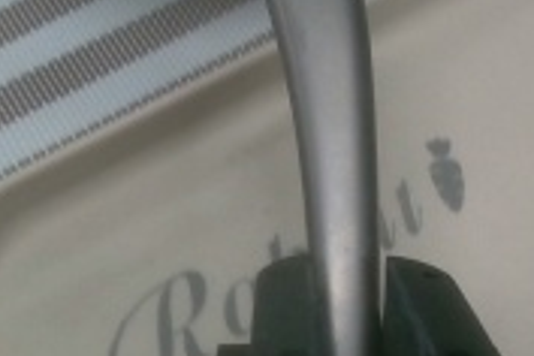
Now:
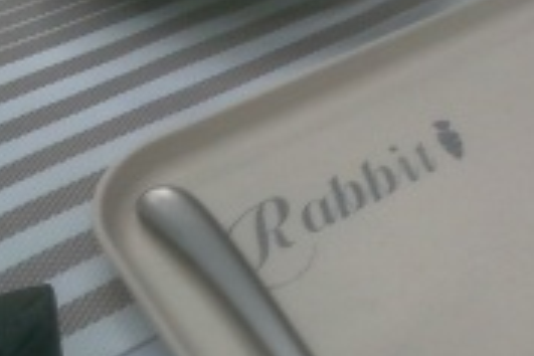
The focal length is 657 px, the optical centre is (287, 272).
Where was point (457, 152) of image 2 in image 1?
[454, 199]
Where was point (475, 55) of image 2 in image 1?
[505, 16]
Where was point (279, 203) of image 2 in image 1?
[193, 282]
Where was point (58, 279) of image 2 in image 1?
out of view
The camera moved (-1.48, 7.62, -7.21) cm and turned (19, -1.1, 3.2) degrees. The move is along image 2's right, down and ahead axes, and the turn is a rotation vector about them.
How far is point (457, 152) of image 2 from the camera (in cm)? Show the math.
Same point in image 1: (454, 199)
Lens distortion: small
Without the rotation = (454, 199) rotated by (-19, 1.1, -3.2) degrees = (472, 410)
Shift in y = 410 - 152 = 258 px
Pixels from centre = 410 - 272 = 138 px
Depth = (focal length × move down - pixels from centre × move ahead) / shift = (657 × 7.62 - 138 × (-7.21)) / 258 = (5006.34 - (-994.98)) / 258 = 6001.32 / 258 = 23.3 cm
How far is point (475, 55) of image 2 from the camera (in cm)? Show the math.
Same point in image 1: (505, 16)
Lens distortion: small
Without the rotation = (505, 16) rotated by (-19, 1.1, -3.2) degrees = (495, 234)
Shift in y = 234 - 55 = 179 px
Pixels from centre = 234 - 272 = -38 px
Depth = (focal length × move down - pixels from centre × move ahead) / shift = (657 × 7.62 - (-38) × (-7.21)) / 179 = (5006.34 - 273.98) / 179 = 4732.36 / 179 = 26.4 cm
